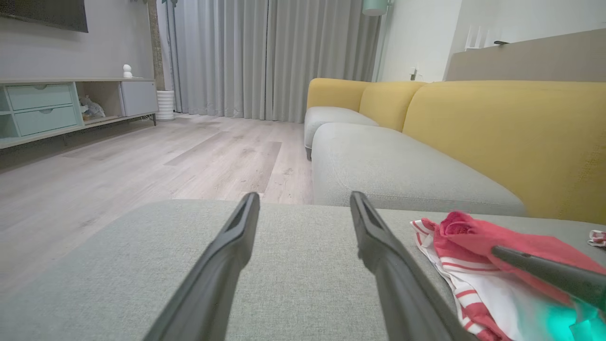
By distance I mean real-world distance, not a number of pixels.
straight-line distance point column 261, row 296 to point column 456, row 83:
138.9 centimetres
distance camera to point column 456, row 83:
115.9 centimetres
point column 346, row 154 depth from viewpoint:
83.9 centimetres
point column 346, row 154 to point column 313, row 31 dist:
307.9 centimetres
distance from camera to point column 278, row 69:
335.9 centimetres
point column 261, row 296 observed depth:
22.6 centimetres
depth at point column 313, row 31:
319.3 centimetres
